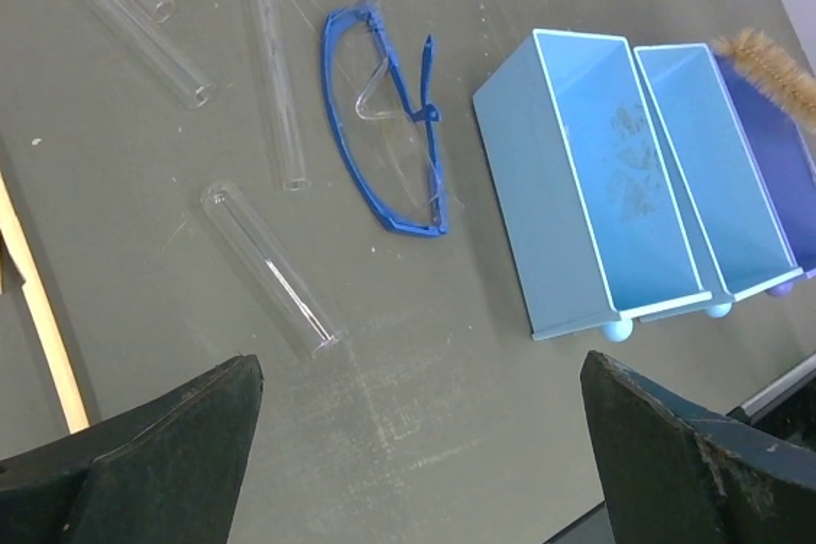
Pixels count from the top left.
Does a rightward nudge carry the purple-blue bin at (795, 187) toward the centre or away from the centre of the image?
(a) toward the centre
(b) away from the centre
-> b
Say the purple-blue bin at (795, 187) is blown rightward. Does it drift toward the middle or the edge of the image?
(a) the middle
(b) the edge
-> b
